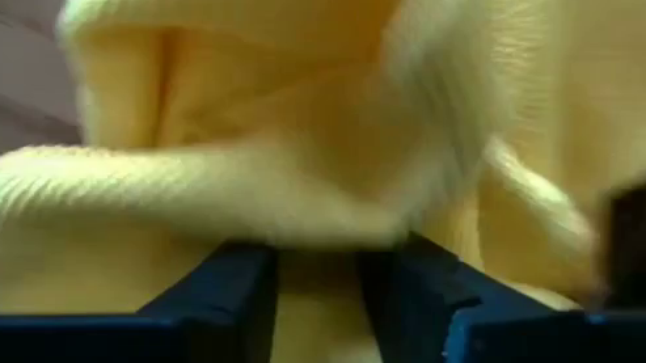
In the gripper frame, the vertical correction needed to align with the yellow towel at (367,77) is 1.6 in up.
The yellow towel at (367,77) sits 3.3 in from the camera.
